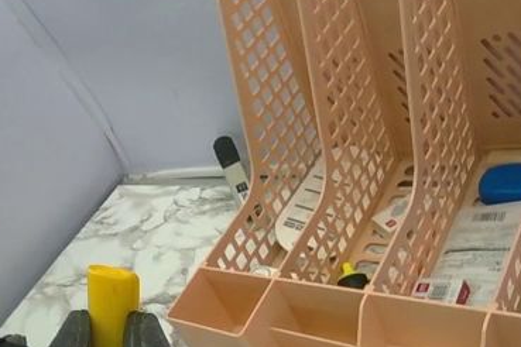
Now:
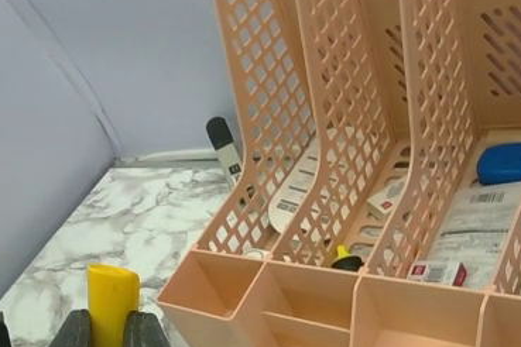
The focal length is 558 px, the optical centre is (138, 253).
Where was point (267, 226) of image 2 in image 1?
[274, 243]
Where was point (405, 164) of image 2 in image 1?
[409, 183]
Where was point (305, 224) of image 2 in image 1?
[312, 242]
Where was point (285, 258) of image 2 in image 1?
[293, 276]
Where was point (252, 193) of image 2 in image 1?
[259, 211]
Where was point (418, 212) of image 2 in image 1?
[422, 230]
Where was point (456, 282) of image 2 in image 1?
[459, 300]
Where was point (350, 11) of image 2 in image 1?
[354, 37]
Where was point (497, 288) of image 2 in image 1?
[499, 306]
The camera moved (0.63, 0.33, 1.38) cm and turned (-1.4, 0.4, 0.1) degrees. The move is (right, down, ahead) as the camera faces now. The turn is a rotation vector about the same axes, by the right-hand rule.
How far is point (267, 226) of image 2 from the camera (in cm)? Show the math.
Same point in image 1: (274, 243)
Lens distortion: small
Without the rotation = (274, 243) rotated by (1.4, -0.4, -0.1) degrees = (270, 229)
Disparity in x = 270 − 267 = 3 px, too small to triangulate
Depth ≈ 58.2 cm
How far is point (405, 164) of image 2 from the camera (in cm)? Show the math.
Same point in image 1: (409, 183)
Lens distortion: small
Without the rotation = (409, 183) rotated by (1.4, -0.4, -0.1) degrees = (405, 169)
Disparity in y = 169 − 164 = 5 px, too small to triangulate
Depth ≈ 57.2 cm
